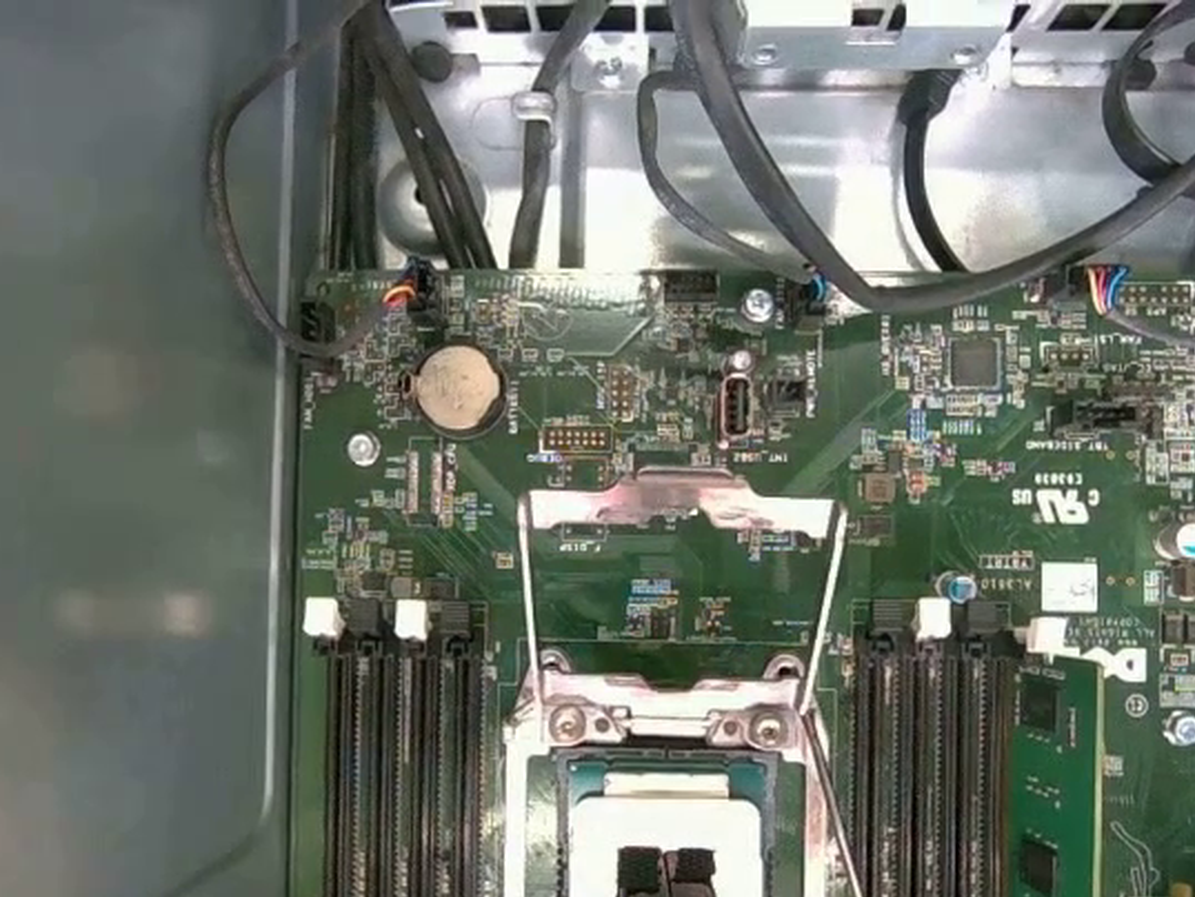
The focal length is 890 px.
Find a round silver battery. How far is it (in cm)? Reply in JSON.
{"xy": [456, 387], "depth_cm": 20.8}
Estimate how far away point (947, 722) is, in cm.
20.3
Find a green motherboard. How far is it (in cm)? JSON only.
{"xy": [958, 480], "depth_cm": 20.8}
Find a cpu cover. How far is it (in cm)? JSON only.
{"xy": [676, 511], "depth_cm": 20.6}
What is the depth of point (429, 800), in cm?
20.8
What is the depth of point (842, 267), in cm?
18.2
